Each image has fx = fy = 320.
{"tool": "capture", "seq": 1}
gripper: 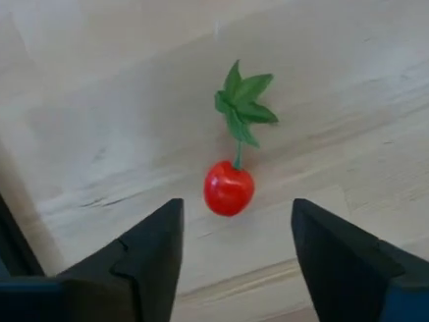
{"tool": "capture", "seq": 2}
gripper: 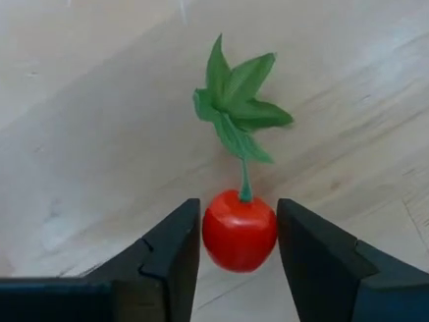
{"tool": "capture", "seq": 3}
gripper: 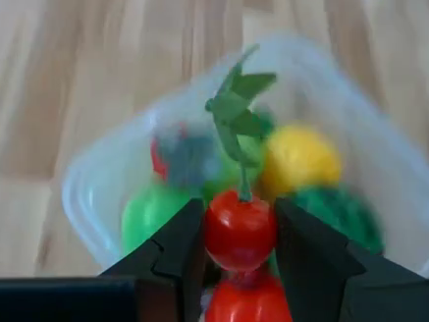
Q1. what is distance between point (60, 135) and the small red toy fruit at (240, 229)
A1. About 18.4 cm

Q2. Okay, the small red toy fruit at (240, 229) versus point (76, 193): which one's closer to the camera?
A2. The small red toy fruit at (240, 229)

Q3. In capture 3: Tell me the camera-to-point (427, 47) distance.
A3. About 34.3 cm

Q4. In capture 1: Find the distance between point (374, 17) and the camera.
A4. About 14.1 cm

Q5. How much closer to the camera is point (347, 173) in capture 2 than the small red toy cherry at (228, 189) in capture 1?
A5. 3.7 cm

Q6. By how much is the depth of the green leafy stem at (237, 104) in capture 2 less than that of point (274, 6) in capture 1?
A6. 4.1 cm

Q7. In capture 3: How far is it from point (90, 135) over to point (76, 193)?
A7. About 4.5 cm

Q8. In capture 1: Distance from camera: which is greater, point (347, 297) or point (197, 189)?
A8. Point (197, 189)

